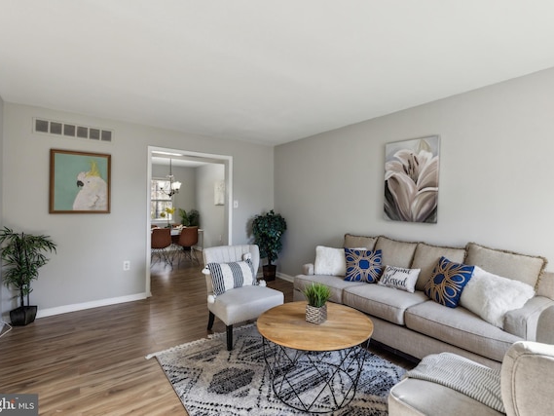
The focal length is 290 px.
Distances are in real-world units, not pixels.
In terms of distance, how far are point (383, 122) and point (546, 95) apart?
152cm

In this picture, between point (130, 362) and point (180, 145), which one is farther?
point (180, 145)

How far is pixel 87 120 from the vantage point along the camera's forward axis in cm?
364

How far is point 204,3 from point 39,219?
3183 mm

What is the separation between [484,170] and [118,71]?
3354 millimetres

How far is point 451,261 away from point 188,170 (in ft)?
24.0

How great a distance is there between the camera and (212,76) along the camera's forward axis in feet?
8.28

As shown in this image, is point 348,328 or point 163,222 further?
point 163,222

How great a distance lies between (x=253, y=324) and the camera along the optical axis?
3.13 metres

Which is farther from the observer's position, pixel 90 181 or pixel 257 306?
pixel 90 181

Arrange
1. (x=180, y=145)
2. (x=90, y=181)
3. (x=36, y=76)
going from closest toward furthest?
(x=36, y=76) < (x=90, y=181) < (x=180, y=145)

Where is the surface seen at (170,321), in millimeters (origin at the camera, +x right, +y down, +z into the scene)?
(-1167, 1257, 3228)

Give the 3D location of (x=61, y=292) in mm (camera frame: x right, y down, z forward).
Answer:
(-2551, 1007, 3501)

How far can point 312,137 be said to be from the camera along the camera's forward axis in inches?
180

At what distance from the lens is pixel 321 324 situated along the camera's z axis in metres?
2.00

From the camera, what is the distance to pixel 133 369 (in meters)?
2.30

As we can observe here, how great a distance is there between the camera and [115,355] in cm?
252

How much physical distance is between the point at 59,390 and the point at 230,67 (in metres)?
2.67

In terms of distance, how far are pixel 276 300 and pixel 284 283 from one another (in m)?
2.03

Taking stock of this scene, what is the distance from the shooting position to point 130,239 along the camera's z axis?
13.0ft

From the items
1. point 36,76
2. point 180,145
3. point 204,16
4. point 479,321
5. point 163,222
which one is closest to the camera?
point 204,16

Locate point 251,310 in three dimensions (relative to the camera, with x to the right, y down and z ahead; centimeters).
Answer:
(-23, 93, 265)

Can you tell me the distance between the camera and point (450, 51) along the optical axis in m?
2.06
